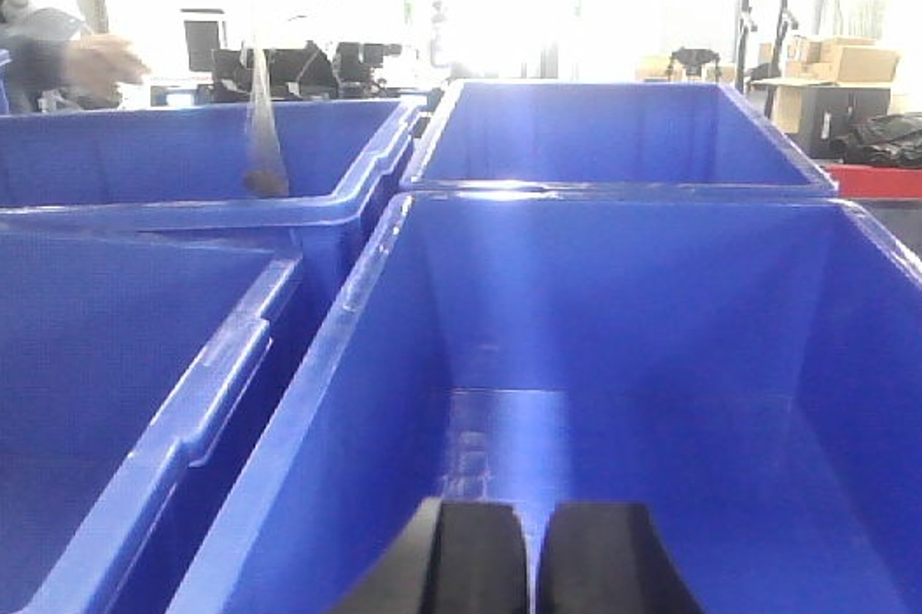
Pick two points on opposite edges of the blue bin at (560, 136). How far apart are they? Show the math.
Physical size ~ 34.1 cm
Endpoints: (425, 133), (791, 143)
Apparent size = sqrt((791 - 425)**2 + (143 - 133)**2) = 366 px
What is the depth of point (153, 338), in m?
0.581
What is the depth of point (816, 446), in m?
0.646
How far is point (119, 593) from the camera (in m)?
0.301
